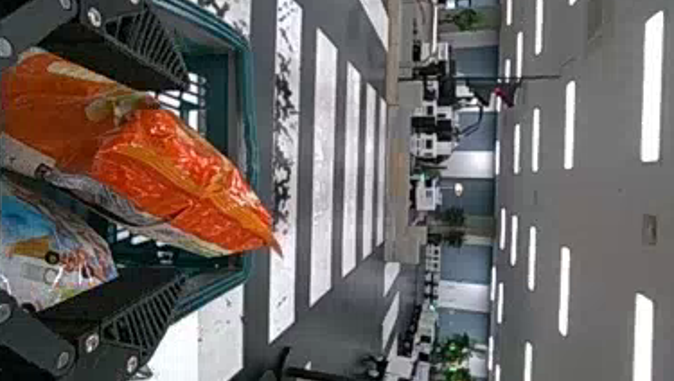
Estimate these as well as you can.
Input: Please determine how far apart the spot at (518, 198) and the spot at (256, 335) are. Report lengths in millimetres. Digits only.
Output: 9052
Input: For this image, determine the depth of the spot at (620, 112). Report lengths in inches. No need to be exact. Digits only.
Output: 158
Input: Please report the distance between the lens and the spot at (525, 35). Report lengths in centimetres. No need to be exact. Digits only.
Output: 906
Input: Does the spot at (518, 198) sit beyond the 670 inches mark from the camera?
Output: nope
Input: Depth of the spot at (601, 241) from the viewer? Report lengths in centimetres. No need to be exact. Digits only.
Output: 445
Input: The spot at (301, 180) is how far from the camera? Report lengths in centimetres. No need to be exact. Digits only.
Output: 289
